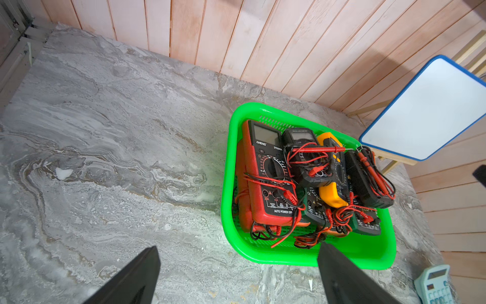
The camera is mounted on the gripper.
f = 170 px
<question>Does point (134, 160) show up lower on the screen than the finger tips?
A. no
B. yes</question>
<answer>A</answer>
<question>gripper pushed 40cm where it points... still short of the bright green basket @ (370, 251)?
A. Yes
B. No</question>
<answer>B</answer>
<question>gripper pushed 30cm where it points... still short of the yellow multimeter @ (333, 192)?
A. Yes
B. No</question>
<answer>B</answer>
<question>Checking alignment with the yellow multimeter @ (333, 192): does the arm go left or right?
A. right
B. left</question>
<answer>A</answer>
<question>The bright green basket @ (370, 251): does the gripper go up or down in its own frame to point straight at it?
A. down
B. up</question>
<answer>A</answer>
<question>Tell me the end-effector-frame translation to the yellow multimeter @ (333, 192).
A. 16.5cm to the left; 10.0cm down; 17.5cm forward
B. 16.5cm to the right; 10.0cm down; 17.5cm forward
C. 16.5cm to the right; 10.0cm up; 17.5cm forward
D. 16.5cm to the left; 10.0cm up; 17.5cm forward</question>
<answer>B</answer>
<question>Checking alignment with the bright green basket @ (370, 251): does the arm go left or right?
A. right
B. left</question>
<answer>A</answer>
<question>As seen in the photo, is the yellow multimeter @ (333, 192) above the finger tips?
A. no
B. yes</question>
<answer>B</answer>
